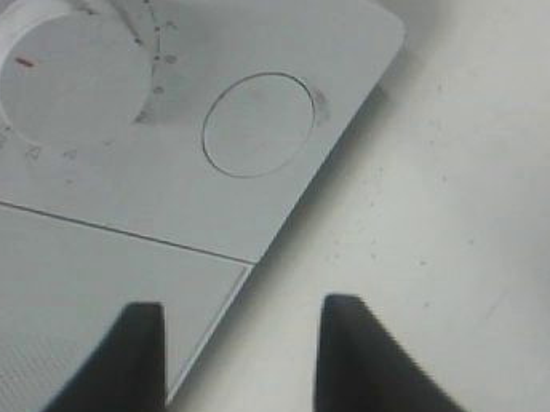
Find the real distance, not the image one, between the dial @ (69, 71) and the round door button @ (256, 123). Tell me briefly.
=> About 66 mm apart.
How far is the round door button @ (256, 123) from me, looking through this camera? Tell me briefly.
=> Depth: 232 mm.
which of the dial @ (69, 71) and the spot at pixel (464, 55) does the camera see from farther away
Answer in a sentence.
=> I think the spot at pixel (464, 55).
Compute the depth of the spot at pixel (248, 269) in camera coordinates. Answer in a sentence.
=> I'd estimate 264 mm.
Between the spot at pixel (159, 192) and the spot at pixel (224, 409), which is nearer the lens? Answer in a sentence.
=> It looks like the spot at pixel (159, 192) is nearer.
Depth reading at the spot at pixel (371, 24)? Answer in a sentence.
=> That's 230 mm.
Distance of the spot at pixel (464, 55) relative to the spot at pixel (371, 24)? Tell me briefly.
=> approx 32 mm
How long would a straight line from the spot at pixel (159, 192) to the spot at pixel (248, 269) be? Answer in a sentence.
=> It's about 48 mm.
